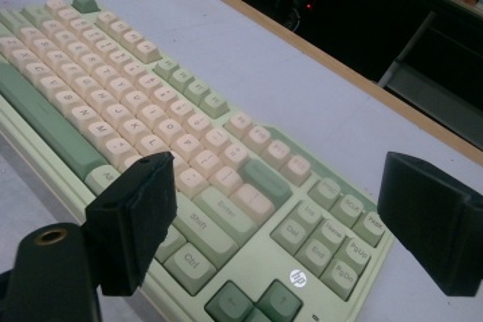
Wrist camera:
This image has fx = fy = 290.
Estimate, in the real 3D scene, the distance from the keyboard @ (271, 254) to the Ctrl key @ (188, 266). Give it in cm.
My estimate is 5.0 cm.
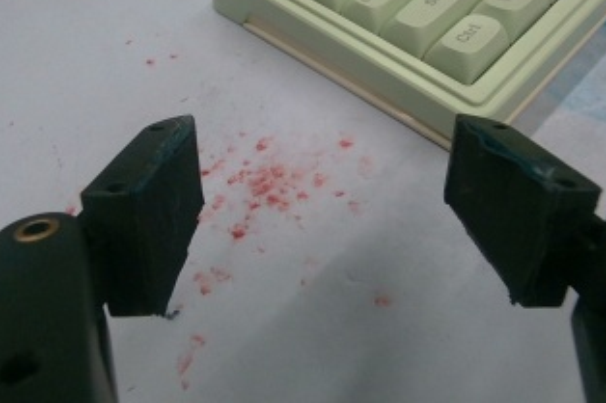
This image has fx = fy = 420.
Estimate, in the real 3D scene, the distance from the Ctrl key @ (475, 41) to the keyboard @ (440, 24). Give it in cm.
My estimate is 1.4 cm.
